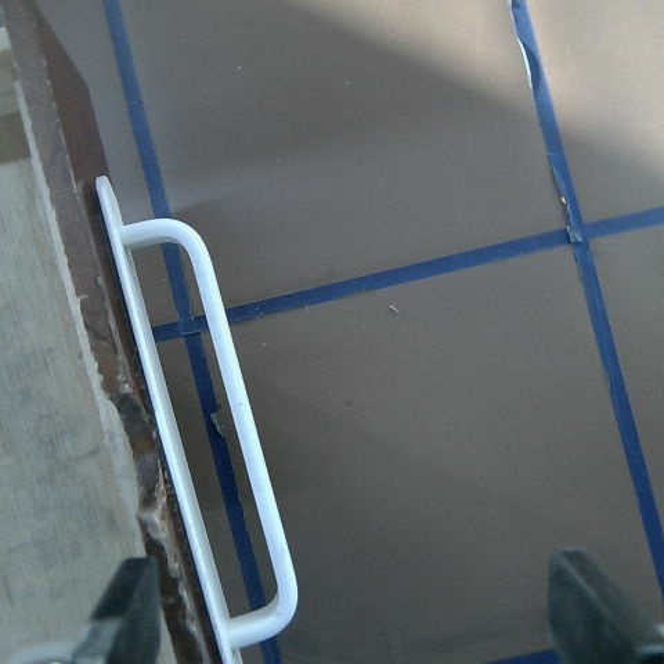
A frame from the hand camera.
The in-plane displacement between the gripper axis and the white handle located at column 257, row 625 amounts to 2.9cm left and 6.0cm down.
The distance from the camera to the white handle is 24.2cm.
